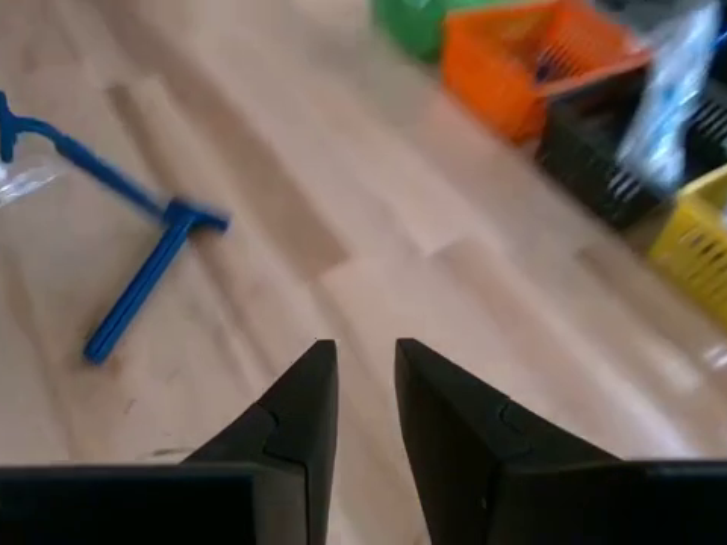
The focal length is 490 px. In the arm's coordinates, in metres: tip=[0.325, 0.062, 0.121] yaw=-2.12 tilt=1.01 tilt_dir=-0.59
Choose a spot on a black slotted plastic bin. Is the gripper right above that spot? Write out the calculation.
Black slotted plastic bin: at (567, 156)
Spot straight below the gripper: (326, 498)
Gap right in the picture ≈ 0.172 m
Gap up in the picture ≈ 0.230 m
Picture right, in the arm's axes = (cos(yaw), sin(yaw)) = (cos(-2.12), sin(-2.12)) = (-0.522, -0.853)
Picture up, in the arm's axes = (-sin(yaw), cos(yaw)) = (0.853, -0.522)
Move = gap right × picture right + gap up × picture up = 0.172 × (-0.522, -0.853) + 0.230 × (0.853, -0.522) = (0.106, -0.267) m
New position = tip + move = (0.325, 0.062) + (0.106, -0.267) = (0.431, -0.205) m
Distance to move = √(0.106² + (-0.267)²) = 0.287 m
Lined up (within 0.02 m)? 0.287 ≥ 0.02, so no
